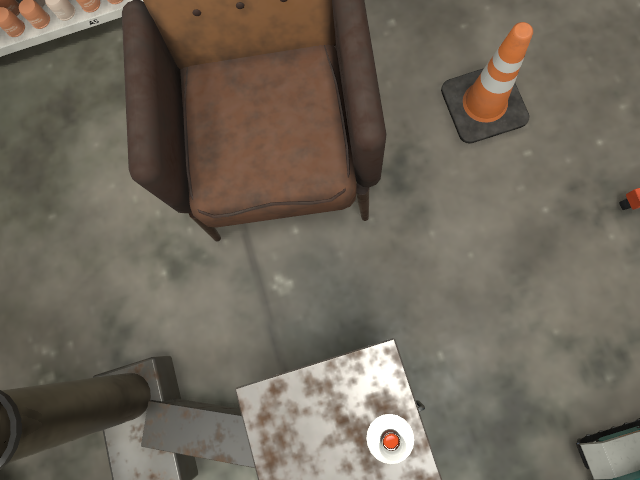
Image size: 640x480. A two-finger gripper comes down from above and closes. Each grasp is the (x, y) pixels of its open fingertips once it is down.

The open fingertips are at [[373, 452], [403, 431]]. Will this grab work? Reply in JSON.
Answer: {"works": true}

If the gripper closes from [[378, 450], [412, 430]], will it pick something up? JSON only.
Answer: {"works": false, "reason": "slips"}

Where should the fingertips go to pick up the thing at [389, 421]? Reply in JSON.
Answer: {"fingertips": [[381, 412], [387, 435]]}

